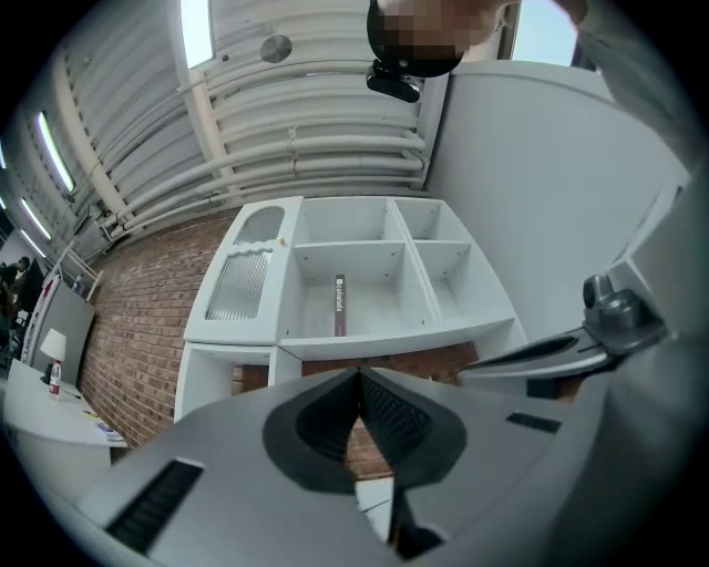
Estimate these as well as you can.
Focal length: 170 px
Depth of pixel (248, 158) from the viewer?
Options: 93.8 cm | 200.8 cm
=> 93.8 cm
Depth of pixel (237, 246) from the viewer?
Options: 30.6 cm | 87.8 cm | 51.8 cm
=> 51.8 cm
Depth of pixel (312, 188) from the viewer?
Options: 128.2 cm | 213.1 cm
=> 128.2 cm
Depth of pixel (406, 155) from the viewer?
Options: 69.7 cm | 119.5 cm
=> 119.5 cm
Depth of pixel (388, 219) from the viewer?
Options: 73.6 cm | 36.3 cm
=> 73.6 cm
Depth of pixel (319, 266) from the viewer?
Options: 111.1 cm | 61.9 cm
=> 61.9 cm
